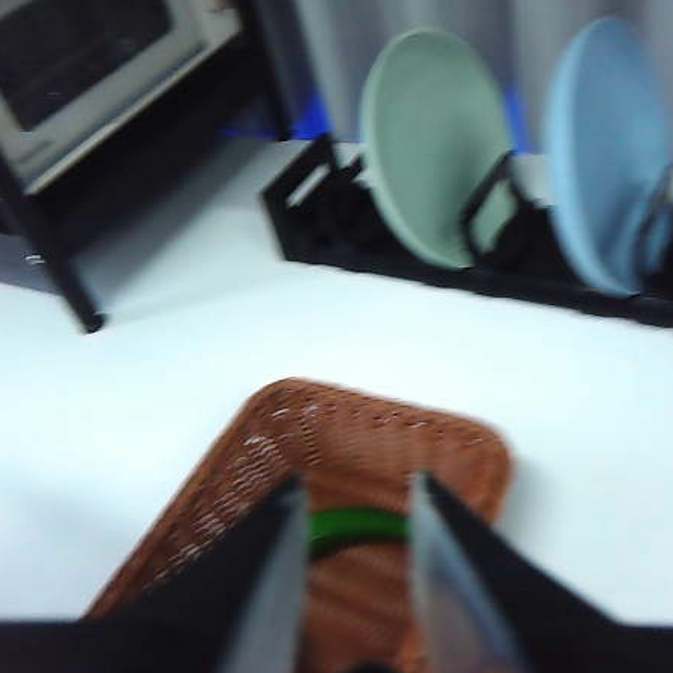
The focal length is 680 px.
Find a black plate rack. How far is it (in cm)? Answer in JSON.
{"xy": [325, 219], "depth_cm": 67.1}
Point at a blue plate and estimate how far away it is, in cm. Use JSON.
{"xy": [609, 132], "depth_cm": 54.8}
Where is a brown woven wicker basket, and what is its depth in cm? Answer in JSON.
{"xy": [356, 447], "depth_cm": 47.8}
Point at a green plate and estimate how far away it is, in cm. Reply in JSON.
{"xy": [433, 123], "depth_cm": 61.0}
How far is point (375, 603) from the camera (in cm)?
41.5
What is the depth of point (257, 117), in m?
0.92
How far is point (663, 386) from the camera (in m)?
0.50
